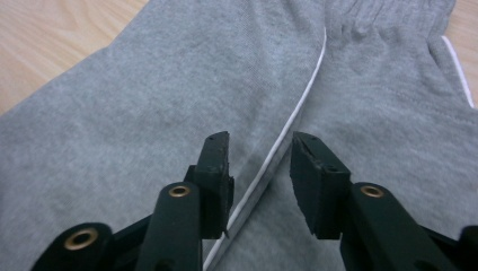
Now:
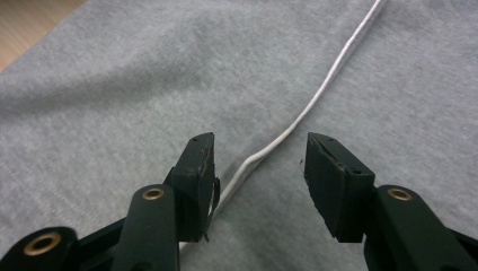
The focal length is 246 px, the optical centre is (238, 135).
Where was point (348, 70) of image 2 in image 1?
[246, 234]
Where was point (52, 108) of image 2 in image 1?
out of view
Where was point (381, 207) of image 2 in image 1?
on the gripper
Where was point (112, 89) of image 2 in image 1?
out of view
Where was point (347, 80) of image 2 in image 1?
[243, 251]
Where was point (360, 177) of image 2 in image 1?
on the gripper
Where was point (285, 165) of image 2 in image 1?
out of view
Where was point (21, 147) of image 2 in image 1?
out of view
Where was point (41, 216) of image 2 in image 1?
out of view
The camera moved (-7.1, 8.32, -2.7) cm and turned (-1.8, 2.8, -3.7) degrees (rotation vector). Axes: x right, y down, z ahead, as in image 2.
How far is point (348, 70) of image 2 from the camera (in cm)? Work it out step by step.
In image 1: (246, 234)
Lens distortion: small
With the camera's turn undone = (246, 234) rotated by (1.8, -2.8, 3.7) degrees = (228, 225)
Parallax in y = 225 - 70 = 155 px
Pixels from centre = 225 - 135 = 90 px
Depth = (focal length * move down - pixels from centre * move ahead) / parallax = (246 * 8.32 - 90 * (-2.7)) / 155 = (2046.72 - (-243)) / 155 = 2289.72 / 155 = 14.8 cm
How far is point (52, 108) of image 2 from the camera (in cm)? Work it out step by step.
In image 1: out of view, so can't triangulate
Depth by eye ~ 14.6 cm
